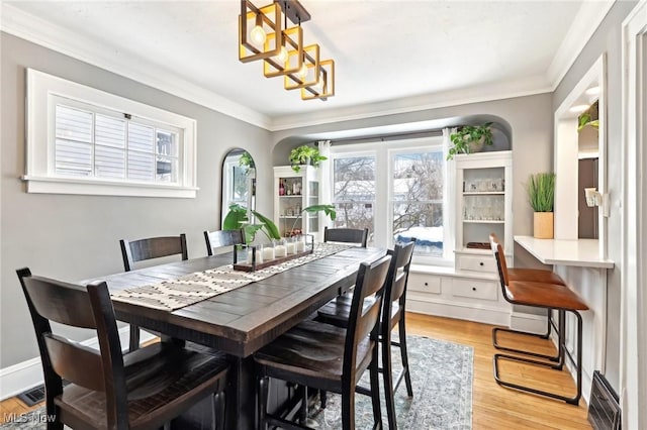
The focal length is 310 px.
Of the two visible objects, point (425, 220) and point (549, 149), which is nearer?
point (549, 149)

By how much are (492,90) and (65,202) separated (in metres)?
3.97

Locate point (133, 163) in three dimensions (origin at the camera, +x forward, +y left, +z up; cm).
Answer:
(278, 171, 47)

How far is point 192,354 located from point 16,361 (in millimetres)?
1728

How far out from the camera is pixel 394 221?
4.26 m

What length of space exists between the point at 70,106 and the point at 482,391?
11.8 ft

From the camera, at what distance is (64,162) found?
2.30 m

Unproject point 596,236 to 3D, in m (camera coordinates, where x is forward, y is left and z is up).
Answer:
(2.97, -2.64, -0.21)

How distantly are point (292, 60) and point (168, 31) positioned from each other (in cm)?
91

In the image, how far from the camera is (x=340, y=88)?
3.28 metres

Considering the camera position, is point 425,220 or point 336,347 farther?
point 425,220

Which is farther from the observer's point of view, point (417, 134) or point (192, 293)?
point (417, 134)

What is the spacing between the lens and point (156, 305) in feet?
3.72

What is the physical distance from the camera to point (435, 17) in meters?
2.06

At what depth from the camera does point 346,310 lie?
192 cm

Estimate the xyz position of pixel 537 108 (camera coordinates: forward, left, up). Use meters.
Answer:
(3.05, -2.12, 1.06)

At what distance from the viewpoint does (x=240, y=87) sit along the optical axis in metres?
3.27

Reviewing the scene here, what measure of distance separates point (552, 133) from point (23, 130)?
4.35 m

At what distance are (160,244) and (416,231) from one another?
122 inches

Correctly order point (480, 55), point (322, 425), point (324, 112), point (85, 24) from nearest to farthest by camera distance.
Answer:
point (322, 425) < point (85, 24) < point (480, 55) < point (324, 112)

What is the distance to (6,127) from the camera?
6.59 feet

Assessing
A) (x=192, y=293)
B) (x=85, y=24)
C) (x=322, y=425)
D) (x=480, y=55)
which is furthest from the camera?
(x=480, y=55)

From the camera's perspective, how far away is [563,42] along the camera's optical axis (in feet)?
7.72
